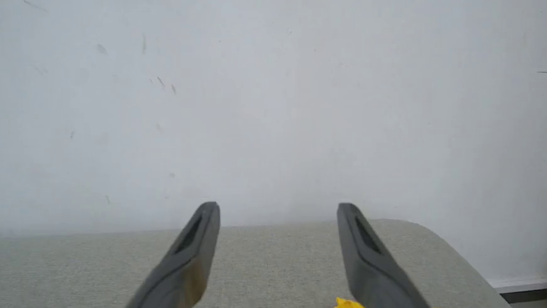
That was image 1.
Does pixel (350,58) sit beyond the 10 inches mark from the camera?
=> yes
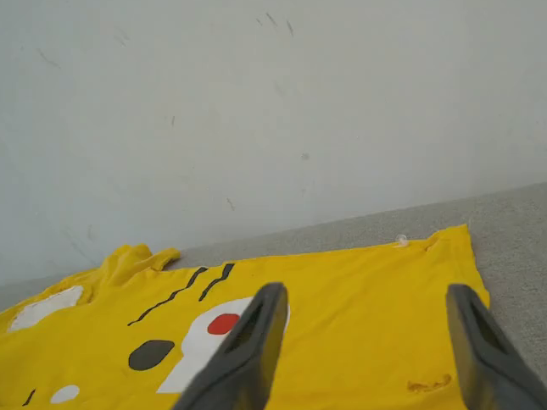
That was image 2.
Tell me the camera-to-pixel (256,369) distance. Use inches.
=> 3 inches
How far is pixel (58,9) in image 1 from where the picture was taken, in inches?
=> 18 inches
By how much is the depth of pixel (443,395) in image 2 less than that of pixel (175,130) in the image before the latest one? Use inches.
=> 13 inches
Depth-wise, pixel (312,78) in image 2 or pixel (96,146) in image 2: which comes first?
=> pixel (312,78) in image 2
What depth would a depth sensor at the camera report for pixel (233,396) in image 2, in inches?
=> 3 inches
